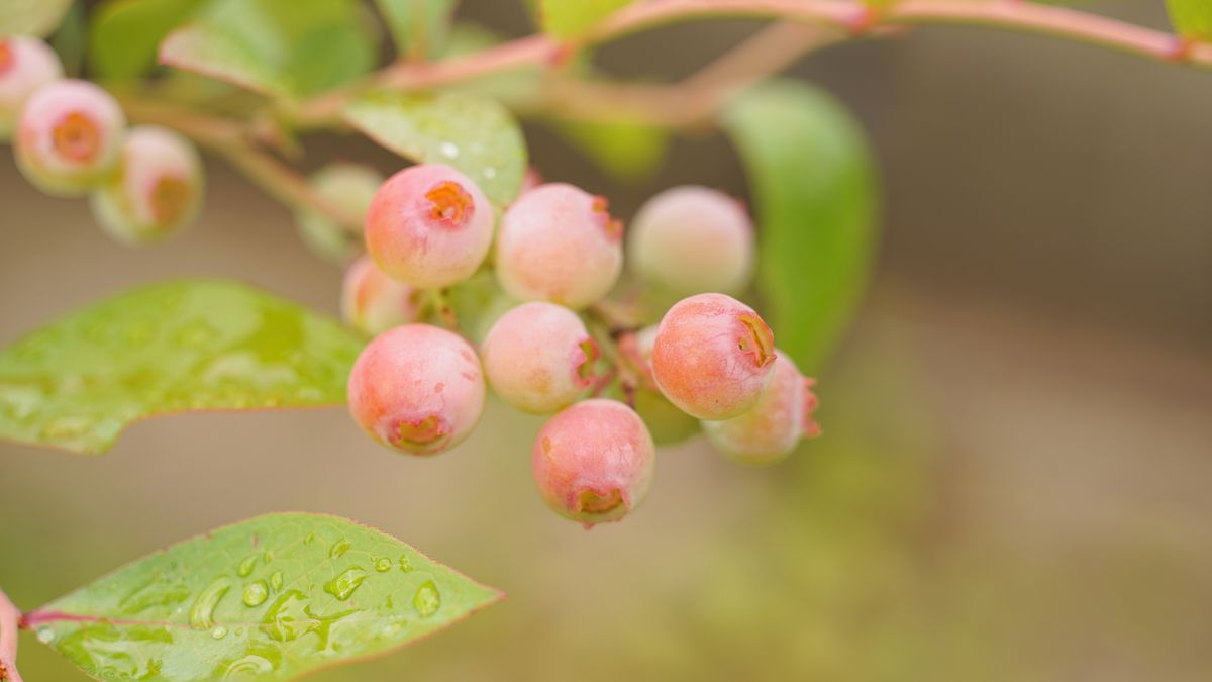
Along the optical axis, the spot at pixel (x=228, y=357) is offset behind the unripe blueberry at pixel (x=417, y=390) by 2.2 centimeters.
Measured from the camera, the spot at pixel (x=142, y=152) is 16.4 centimeters away.
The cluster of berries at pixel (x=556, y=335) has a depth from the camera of 12.8 centimeters.
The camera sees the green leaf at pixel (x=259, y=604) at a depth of 12.0 centimeters.
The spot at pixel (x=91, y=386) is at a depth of 14.4 centimeters.
